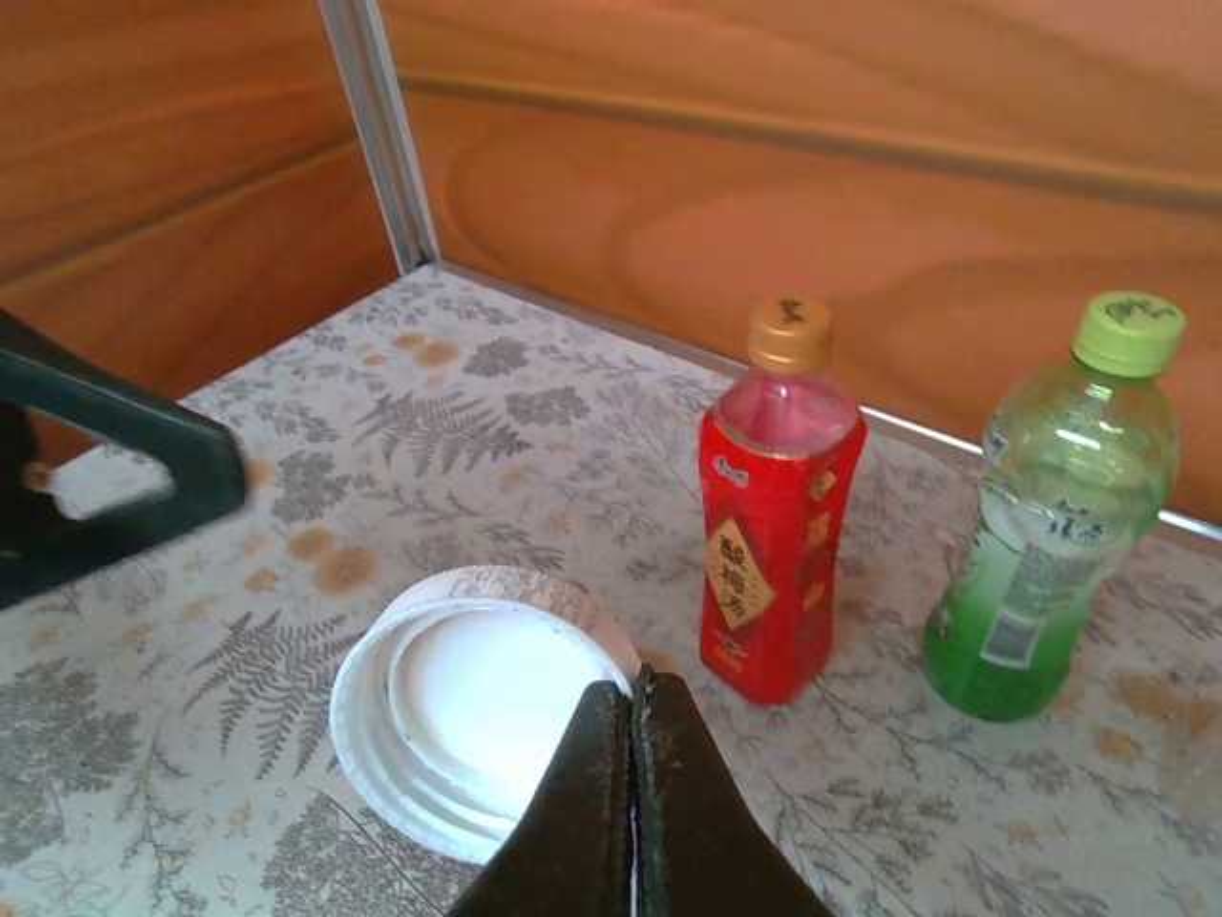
Give me the width of the red bottle seen at (783, 438), please. [cm] Spell it out.
six centimetres
